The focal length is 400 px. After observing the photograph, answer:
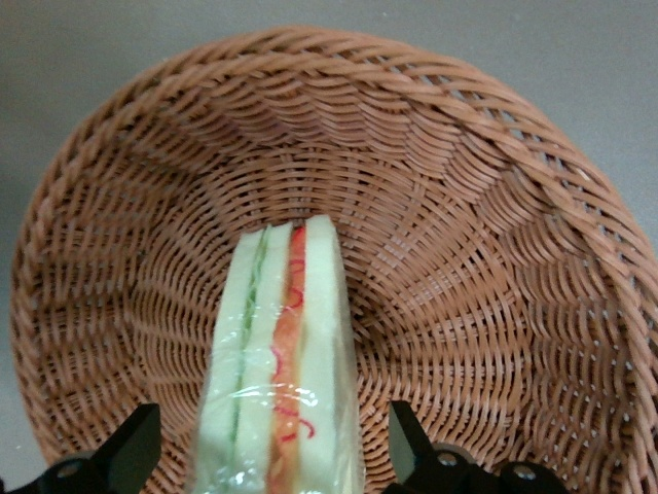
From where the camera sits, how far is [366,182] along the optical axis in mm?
189

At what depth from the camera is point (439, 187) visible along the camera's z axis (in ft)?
0.60

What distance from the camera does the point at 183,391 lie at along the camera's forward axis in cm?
23.2

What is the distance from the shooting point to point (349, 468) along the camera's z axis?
0.458ft

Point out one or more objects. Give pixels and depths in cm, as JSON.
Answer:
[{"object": "sandwich", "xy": [282, 380], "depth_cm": 14.0}, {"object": "basket", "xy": [494, 236], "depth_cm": 18.3}]

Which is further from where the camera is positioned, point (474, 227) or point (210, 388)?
point (474, 227)

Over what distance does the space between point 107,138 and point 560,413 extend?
22.8 cm

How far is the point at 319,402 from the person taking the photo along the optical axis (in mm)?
137

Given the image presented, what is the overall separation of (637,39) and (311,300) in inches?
6.96

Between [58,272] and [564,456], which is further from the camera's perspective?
[58,272]

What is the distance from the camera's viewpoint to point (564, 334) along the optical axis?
16.7cm

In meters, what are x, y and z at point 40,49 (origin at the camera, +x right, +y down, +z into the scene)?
(-0.164, -0.114, 0.224)

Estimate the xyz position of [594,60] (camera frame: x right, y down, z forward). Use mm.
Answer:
(115, -84, 174)

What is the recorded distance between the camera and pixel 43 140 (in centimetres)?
23.5

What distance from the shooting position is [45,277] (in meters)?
0.19

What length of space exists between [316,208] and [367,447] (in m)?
0.13

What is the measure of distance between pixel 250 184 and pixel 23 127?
15.4cm
